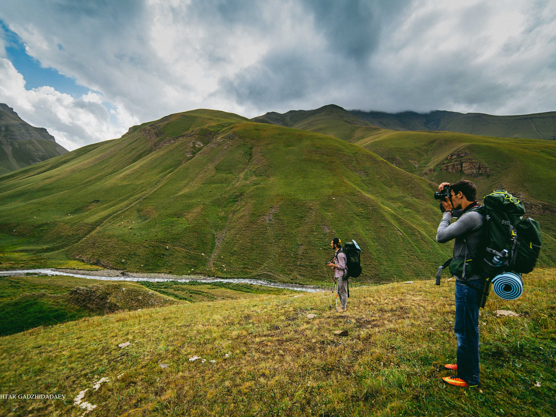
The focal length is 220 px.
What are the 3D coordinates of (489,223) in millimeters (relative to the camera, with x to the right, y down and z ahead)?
(4488, 339, 4571)

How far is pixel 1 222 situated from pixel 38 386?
99878 mm

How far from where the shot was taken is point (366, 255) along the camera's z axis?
148 feet

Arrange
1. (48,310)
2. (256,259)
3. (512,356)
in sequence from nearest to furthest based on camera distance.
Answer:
(512,356), (48,310), (256,259)

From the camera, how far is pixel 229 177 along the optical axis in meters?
78.9

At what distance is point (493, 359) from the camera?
5.14m

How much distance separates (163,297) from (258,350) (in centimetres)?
1924

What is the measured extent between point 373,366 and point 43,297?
27394 millimetres

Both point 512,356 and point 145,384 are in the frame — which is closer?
point 512,356

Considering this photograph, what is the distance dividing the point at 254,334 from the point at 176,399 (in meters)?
4.40

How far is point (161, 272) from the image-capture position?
45569 millimetres

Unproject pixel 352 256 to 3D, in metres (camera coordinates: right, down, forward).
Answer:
(3.85, 2.52, 11.16)

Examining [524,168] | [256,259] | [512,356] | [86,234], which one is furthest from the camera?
[524,168]

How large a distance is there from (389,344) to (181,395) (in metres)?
6.87

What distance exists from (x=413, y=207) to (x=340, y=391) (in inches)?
2659

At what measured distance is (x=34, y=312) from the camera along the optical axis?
1776cm

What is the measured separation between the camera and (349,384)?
18.9 feet

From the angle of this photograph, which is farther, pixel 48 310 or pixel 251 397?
pixel 48 310

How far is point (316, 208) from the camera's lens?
58.1 m

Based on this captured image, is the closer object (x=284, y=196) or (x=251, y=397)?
(x=251, y=397)

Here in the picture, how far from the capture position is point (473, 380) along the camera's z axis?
4.43 meters

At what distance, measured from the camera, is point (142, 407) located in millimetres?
6218

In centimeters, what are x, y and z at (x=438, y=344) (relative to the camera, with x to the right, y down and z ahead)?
(509, 433, 684)
